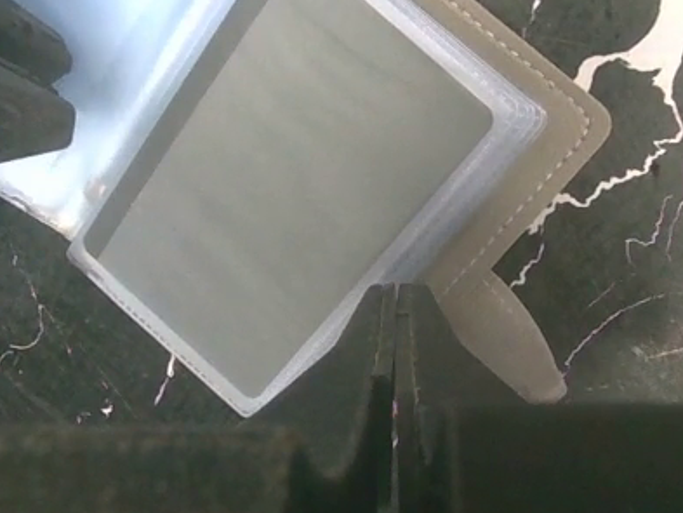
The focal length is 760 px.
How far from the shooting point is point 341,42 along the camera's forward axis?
14.0 centimetres

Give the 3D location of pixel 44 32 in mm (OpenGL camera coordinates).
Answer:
(-60, 46, -155)

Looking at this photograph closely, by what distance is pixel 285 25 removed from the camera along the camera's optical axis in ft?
0.467

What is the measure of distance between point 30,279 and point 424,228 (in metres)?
0.111

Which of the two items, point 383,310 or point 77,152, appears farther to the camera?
point 77,152

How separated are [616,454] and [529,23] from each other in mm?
123

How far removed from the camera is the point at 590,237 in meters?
0.151

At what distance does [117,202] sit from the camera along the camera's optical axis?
0.171 metres

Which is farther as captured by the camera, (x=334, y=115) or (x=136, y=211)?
(x=136, y=211)

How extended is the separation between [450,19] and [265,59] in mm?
37

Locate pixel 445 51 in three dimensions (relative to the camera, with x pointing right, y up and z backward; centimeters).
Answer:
(1.9, 3.8, -13.5)

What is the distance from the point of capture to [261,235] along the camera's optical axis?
0.523 feet

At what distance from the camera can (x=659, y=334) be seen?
0.501ft

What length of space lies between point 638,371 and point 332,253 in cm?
6.9

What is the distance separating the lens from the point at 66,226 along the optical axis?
0.186 m

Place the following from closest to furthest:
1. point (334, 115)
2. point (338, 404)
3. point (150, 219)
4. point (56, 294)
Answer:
point (338, 404) < point (334, 115) < point (150, 219) < point (56, 294)

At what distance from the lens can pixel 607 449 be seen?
33 millimetres

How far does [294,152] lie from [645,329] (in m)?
0.081

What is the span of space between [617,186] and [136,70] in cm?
10.4

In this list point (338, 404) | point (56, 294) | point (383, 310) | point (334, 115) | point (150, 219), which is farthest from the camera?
point (56, 294)

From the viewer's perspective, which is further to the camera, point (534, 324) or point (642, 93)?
point (534, 324)

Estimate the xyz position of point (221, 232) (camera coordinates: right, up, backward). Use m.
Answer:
(-0.025, 0.005, -0.162)

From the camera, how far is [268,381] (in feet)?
0.563
